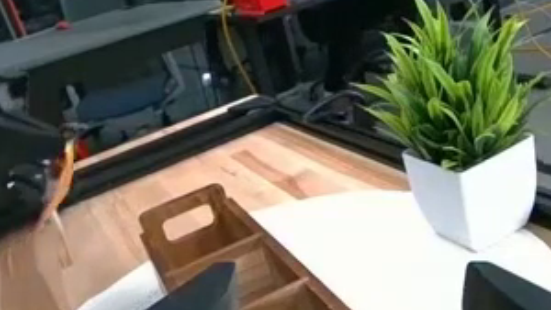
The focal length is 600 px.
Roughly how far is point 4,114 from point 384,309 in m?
0.310

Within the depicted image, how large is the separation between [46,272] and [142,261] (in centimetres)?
10.4

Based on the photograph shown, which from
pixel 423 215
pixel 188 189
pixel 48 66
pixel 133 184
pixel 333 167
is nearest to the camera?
pixel 423 215

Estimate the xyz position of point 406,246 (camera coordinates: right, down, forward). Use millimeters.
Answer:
(99, 69, 439)

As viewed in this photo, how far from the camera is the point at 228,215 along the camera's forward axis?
1.482ft

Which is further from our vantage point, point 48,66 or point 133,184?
point 48,66

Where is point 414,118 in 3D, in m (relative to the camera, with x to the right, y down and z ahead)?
(0.095, -0.025, 0.401)

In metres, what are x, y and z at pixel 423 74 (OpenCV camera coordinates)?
(0.095, -0.051, 0.377)

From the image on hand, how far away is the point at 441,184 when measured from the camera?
1.297 ft

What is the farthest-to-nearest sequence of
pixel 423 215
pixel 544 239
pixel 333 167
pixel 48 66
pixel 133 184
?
pixel 48 66
pixel 133 184
pixel 333 167
pixel 423 215
pixel 544 239

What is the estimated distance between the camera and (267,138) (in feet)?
2.536

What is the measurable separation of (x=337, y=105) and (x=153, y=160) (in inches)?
9.84

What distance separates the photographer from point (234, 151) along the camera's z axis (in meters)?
0.760

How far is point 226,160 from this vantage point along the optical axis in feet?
2.422

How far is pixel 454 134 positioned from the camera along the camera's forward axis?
1.271 ft

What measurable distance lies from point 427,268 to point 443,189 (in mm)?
57

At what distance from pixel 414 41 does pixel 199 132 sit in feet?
1.588

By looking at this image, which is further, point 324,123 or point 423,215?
point 324,123

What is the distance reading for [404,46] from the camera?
398 mm

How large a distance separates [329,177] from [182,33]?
491 mm

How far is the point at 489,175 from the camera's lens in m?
0.382

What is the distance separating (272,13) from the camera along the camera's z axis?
8.021 feet
